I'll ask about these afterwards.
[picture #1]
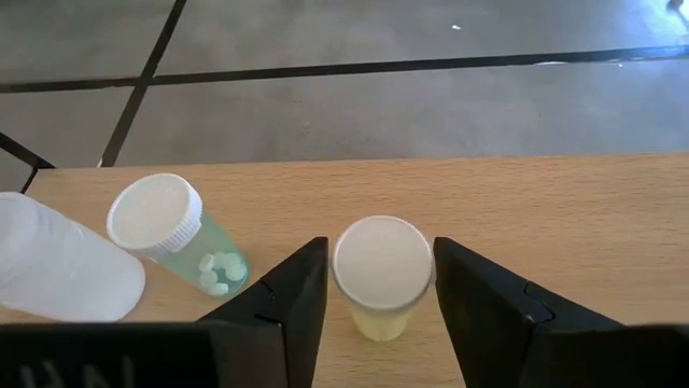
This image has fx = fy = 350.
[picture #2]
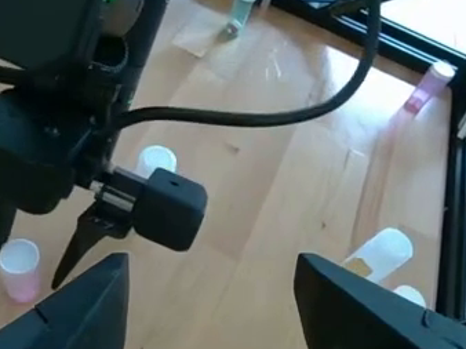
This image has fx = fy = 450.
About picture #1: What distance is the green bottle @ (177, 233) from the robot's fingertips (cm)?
6.1 cm

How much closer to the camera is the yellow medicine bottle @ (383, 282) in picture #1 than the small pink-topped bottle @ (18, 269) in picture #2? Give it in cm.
20.9 cm

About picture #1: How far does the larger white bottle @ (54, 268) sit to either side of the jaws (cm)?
11.0 cm to the left

